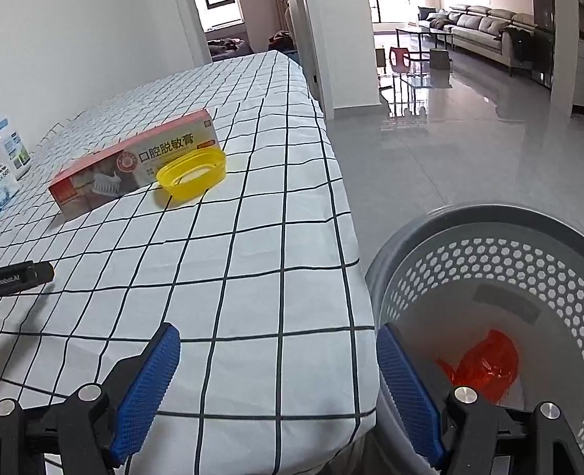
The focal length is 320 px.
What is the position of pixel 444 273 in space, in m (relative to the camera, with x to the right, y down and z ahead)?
(0.155, 0.034, 0.297)

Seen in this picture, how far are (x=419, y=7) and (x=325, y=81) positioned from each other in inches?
200.96

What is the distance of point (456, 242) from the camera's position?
0.912ft

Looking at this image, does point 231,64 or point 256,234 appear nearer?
point 256,234

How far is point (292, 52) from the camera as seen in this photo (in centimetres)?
336.6

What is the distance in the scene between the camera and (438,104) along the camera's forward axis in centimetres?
236.1

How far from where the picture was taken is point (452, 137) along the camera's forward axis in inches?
74.68

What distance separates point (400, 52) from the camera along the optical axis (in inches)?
139.03

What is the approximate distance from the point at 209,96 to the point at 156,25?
1842 millimetres

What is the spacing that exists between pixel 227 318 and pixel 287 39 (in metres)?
4.11

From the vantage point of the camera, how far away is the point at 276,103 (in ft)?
1.53

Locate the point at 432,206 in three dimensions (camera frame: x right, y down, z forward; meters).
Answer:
(0.657, -0.150, 1.395)

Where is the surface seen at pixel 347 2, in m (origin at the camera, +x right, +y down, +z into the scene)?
(0.399, -1.619, 1.739)

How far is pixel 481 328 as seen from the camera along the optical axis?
32.7 cm

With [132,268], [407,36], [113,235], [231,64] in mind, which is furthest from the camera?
[407,36]

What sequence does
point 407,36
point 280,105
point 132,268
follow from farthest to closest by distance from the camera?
point 407,36 → point 280,105 → point 132,268

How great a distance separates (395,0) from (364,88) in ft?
15.93

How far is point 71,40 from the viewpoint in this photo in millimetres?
943

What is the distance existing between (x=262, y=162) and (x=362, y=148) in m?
1.71

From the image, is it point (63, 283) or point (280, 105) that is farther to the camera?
point (280, 105)

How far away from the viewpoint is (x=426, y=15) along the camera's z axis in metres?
4.95

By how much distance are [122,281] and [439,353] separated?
1.188ft

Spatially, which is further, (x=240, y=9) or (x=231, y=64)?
(x=240, y=9)
